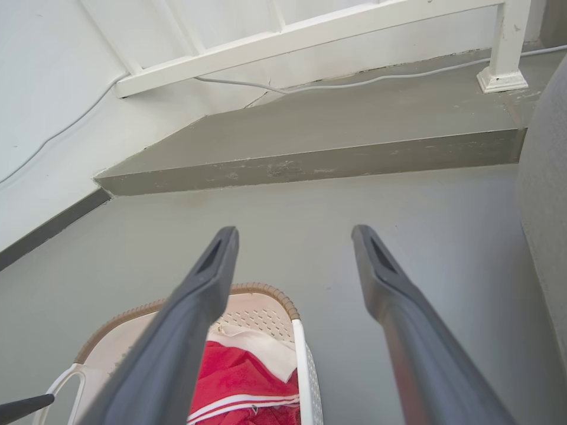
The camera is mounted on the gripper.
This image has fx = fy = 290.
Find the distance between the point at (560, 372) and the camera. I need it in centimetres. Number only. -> 29.3
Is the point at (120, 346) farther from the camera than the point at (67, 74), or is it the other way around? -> point at (67, 74)
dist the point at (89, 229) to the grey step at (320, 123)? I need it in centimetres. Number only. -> 69.4
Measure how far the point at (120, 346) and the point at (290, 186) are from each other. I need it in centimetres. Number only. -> 42.6
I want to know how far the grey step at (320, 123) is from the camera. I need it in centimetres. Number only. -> 64.2
